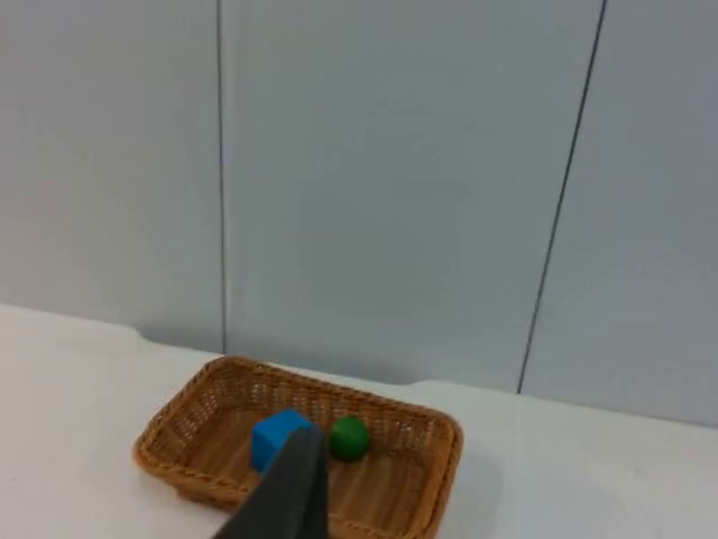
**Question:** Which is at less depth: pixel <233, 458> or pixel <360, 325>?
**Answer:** The nearer one is pixel <233, 458>.

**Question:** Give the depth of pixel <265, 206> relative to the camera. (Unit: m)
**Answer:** I'd estimate 0.846 m.

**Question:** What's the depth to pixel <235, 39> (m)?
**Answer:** The camera is 0.763 m from pixel <235, 39>.

